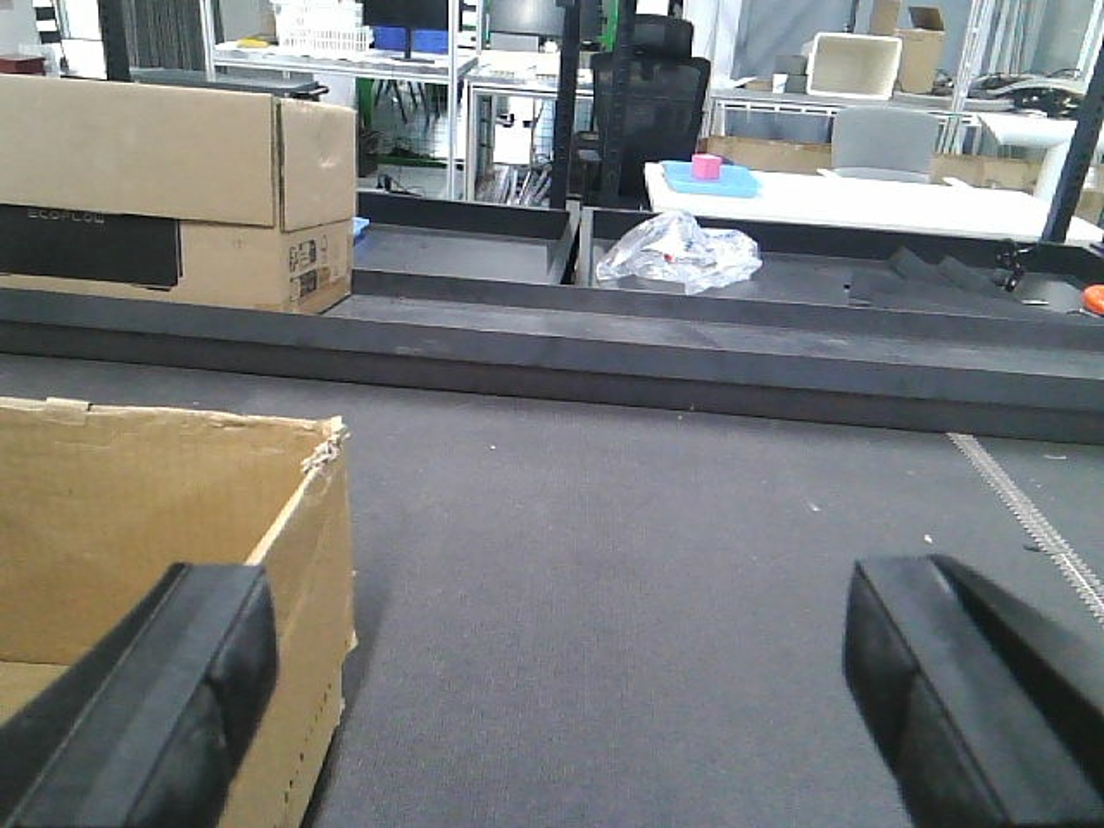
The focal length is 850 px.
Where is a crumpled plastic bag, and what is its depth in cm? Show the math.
Position in the image: (682, 254)
Edge pixels: (614, 244), (761, 261)
Apparent size = sqrt((761 - 614)**2 + (261 - 244)**2) = 148 px
Physical size ~ 28.2 cm
Distance from the camera = focal length * physical size / apparent size = 850 * 28.2 / 148 = 162.0 cm
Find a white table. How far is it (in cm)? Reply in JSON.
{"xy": [897, 197], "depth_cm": 231.8}
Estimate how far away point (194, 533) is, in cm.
48.9
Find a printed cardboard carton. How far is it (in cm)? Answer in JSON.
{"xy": [175, 192], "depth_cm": 89.4}
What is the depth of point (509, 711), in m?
0.54
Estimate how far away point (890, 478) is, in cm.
83.6
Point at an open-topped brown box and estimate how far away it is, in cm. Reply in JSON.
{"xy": [175, 501], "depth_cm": 48.2}
